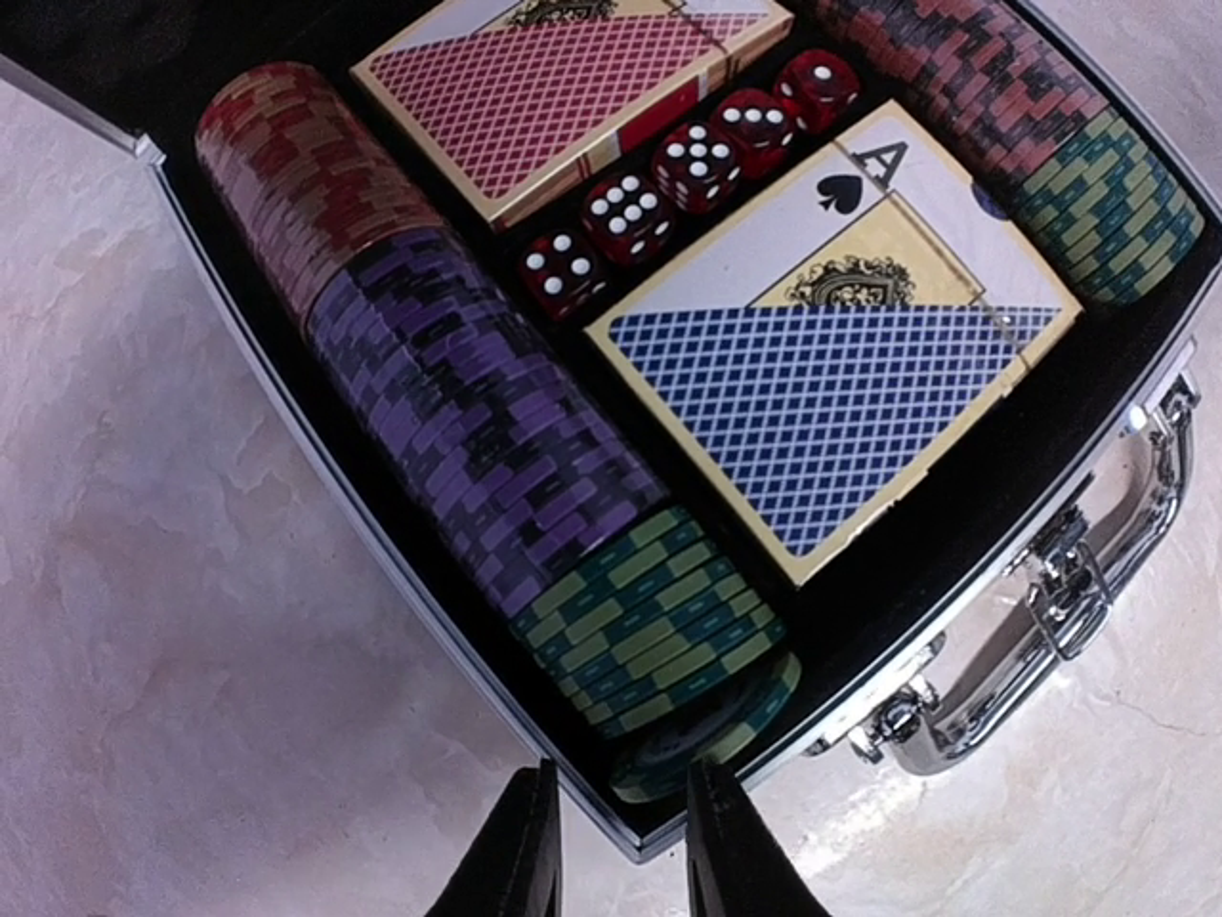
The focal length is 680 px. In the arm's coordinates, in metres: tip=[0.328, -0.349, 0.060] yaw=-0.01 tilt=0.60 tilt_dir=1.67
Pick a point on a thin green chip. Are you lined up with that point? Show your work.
Thin green chip: pixel (718, 726)
Spot straight below the gripper: (625, 774)
Gap right in the picture ≈ 0.015 m
Gap up in the picture ≈ 0.009 m
Picture right, in the arm's axes = (cos(yaw), sin(yaw)) = (cos(-0.01), sin(-0.01)) = (1.000, -0.010)
Picture up, in the arm's axes = (-sin(yaw), cos(yaw)) = (0.010, 1.000)
Move = gap right × picture right + gap up × picture up = 0.015 × (1.000, -0.010) + 0.009 × (0.010, 1.000) = (0.015, 0.009) m
Goal = tip + move = (0.328, -0.349) + (0.015, 0.009) = (0.343, -0.340) m
Length of the move = √(0.015² + 0.009²) = 0.017 m
Lined up (within 0.02 m)? 0.017 < 0.02, so yes
